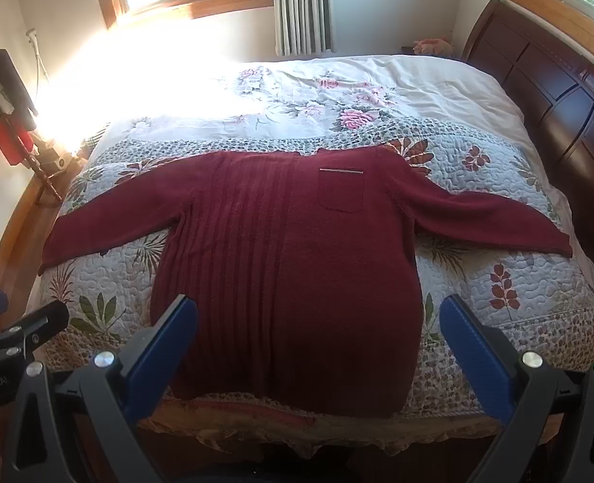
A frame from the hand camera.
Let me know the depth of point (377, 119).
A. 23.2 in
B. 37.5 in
B
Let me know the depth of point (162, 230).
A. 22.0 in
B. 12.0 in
A
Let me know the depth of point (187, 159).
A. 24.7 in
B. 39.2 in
A
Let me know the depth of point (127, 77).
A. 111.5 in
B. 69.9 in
B
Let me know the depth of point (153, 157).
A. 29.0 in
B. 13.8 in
A
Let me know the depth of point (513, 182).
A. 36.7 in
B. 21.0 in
B
